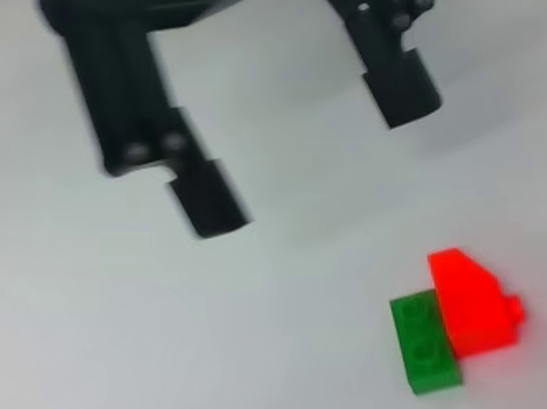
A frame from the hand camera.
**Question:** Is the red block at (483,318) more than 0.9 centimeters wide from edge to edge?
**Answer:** Yes

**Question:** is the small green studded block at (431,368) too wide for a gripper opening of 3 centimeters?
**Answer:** No

